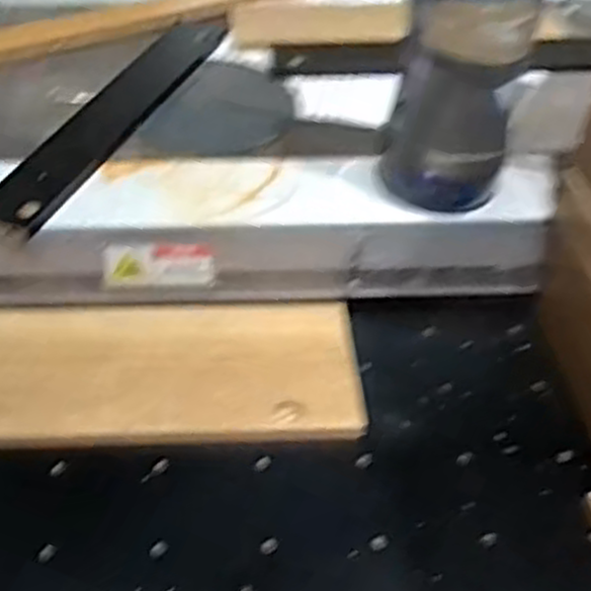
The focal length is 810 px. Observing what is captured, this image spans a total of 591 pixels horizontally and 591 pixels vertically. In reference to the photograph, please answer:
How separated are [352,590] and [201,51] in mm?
614

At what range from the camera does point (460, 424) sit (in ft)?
2.272

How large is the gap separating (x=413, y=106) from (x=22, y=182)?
345mm

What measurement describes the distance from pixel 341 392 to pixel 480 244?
18.0 centimetres

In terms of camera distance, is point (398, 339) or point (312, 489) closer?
point (312, 489)

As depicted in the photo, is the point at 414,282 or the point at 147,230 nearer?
the point at 147,230

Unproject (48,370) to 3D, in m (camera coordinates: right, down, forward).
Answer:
(-0.218, 0.066, 0.697)

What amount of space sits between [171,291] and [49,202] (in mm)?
135

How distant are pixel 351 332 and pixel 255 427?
0.141 metres

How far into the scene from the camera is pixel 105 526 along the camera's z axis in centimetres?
60.4

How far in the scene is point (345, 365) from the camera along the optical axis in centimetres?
71.7

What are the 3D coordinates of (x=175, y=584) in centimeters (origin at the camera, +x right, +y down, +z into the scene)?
(-8.8, 21.2, 57.4)

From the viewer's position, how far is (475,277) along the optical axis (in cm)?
75.2

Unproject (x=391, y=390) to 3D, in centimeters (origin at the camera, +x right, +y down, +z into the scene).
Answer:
(8.3, 8.3, 71.1)

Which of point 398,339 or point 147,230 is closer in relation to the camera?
point 147,230

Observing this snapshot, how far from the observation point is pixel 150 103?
0.852 metres

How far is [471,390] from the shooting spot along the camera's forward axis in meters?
0.722

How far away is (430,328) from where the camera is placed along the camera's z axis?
30.73 inches

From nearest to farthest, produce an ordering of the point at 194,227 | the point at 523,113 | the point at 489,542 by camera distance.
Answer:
1. the point at 489,542
2. the point at 194,227
3. the point at 523,113

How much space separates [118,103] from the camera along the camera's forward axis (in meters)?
0.836

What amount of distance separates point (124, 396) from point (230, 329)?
0.119m

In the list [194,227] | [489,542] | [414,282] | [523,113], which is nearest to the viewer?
[489,542]

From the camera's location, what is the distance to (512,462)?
0.670 metres
